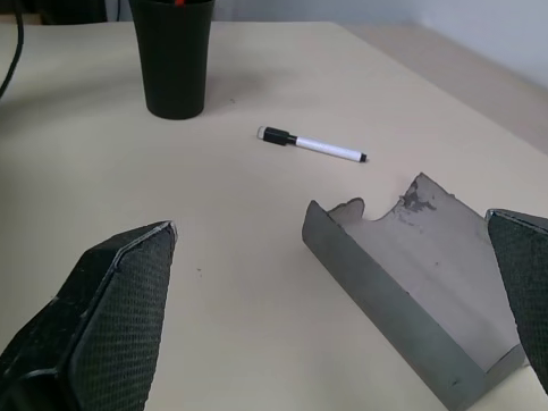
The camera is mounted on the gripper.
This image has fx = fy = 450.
[request] Depth reading at the spot at pixel (508, 144)? Reply in plain English.
[reply] Its depth is about 490 mm.
[request] Tell me the distance between the spot at pixel (144, 61) and the spot at pixel (95, 367). Reply in plain English.
[reply] Estimated: 402 mm.
[request] Camera-to-spot at pixel (406, 268) range? Reply in plain English.
[reply] Maybe 312 mm.
[request] Camera-to-spot at pixel (95, 367) range? Reply in plain English.
[reply] 63 mm or so.
